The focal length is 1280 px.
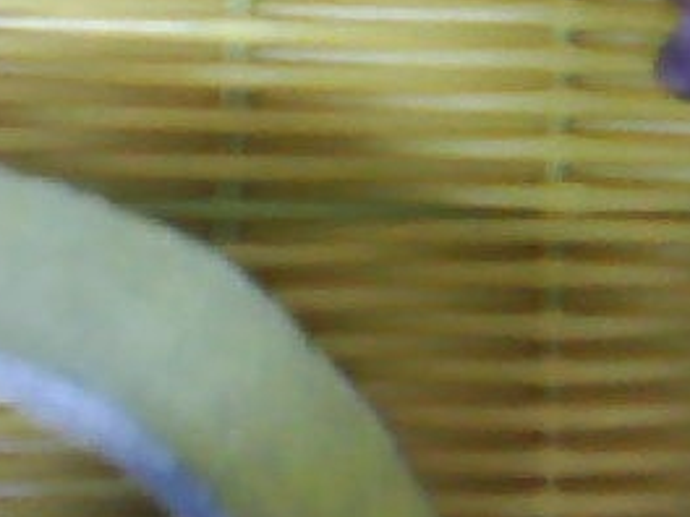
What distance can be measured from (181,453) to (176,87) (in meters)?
0.061

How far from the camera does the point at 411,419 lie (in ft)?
0.512

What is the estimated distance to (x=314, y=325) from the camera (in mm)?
155

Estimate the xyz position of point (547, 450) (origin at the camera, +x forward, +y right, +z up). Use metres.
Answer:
(0.157, 0.025, -0.023)

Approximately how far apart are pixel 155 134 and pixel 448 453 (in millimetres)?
52

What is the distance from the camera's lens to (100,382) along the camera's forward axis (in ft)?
0.342

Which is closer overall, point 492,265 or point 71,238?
point 71,238

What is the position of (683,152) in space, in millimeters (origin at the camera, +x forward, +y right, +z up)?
(156, 41, 13)

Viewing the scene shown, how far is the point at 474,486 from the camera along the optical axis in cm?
15.7

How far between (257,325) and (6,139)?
60 mm

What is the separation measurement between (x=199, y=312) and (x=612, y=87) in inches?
2.80

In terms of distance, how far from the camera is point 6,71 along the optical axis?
0.500 ft

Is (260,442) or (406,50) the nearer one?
(260,442)

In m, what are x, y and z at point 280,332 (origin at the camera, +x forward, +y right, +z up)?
(0.107, -0.005, -0.006)

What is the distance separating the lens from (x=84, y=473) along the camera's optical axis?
154 millimetres

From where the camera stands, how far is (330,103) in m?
0.155

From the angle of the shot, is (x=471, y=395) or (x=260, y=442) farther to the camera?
(x=471, y=395)

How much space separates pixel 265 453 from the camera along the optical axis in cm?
10.5

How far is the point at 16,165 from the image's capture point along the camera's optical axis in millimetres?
152

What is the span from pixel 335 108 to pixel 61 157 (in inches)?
1.31

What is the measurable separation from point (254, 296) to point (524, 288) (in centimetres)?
5.8
